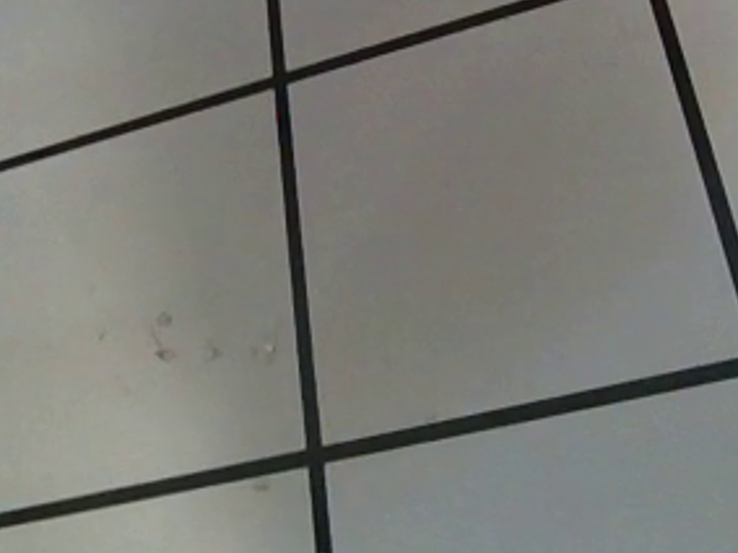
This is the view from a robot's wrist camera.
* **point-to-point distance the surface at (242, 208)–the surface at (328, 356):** 4.8 cm.
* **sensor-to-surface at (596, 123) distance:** 23.7 cm.
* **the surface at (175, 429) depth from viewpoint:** 25.3 cm.
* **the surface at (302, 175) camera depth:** 26.2 cm.
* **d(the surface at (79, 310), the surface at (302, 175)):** 6.9 cm.
